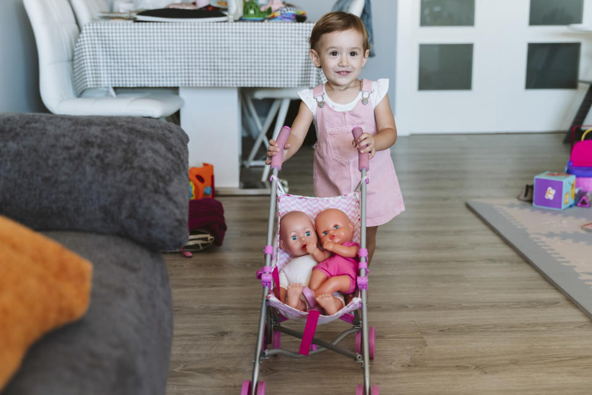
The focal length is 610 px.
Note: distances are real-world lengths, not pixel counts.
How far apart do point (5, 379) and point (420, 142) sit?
167 inches

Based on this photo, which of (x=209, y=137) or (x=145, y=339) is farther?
(x=209, y=137)

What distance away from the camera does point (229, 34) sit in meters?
2.70

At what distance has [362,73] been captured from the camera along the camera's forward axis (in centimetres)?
476

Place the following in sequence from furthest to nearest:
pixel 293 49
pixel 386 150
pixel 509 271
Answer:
pixel 293 49, pixel 509 271, pixel 386 150

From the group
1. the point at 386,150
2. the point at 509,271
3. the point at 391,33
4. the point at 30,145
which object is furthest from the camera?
the point at 391,33

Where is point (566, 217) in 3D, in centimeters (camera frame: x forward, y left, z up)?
(265, -118, -9)

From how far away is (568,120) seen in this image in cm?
494

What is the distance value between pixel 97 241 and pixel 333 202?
0.68m

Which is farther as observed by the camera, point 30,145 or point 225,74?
point 225,74

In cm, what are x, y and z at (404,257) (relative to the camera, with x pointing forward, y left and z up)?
(225, -40, -22)

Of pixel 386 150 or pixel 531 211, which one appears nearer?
pixel 386 150

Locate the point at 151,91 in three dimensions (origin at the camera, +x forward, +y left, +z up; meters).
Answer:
(3.31, 0.79, 0.58)

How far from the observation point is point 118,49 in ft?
8.79

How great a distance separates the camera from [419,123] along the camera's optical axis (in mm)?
4973

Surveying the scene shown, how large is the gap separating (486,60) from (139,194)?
14.3 ft

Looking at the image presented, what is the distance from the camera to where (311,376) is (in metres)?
1.46

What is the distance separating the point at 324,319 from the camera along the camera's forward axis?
130 centimetres

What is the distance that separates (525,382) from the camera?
4.63 ft

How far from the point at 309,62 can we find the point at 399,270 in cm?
109

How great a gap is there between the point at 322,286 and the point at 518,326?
675mm

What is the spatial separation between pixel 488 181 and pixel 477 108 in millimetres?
1769

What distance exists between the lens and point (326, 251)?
57.0 inches
